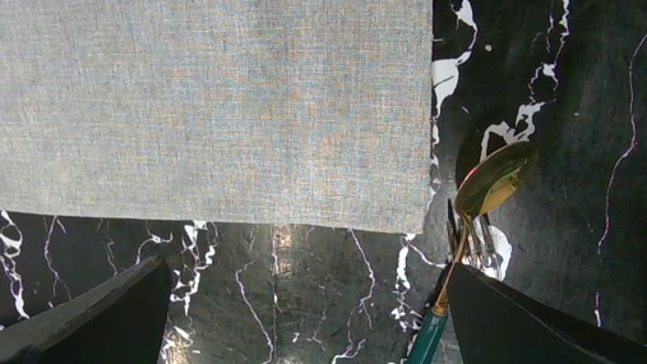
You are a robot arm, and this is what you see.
how far to the grey cloth located at <200, 59> from the fingertips
Roughly is fine.
approximately 17 cm

Along the approach direction, how far must the gripper still advance to reach the teal handle located at <423, 351>? Roughly is fine.
approximately 4 cm

Which side of the fingers is the teal handle located at <423, 351> on, and how far over? Roughly is fine.
right: 7 cm

